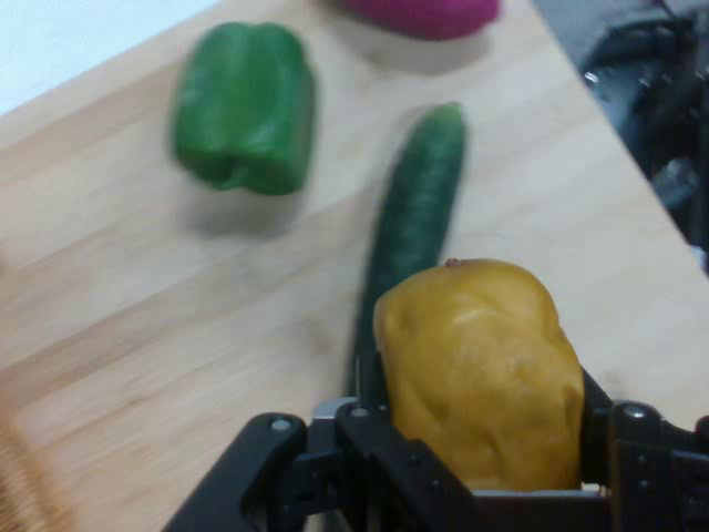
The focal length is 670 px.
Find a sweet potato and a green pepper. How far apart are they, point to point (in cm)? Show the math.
Sweet potato: pixel (421, 17), depth: about 36.3 cm
Green pepper: pixel (246, 108), depth: about 31.9 cm
Offset across the image: about 10.5 cm
Depth offset = 36.3 - 31.9 = 4.4 cm
Distance = sqrt(offset across the image^2 + depth offset^2) = sqrt(10.5^2 + 4.4^2) = 11.4 cm
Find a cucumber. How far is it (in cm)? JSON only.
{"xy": [412, 227], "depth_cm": 32.1}
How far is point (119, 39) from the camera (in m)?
0.388
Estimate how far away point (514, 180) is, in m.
0.367
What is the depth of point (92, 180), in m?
0.378
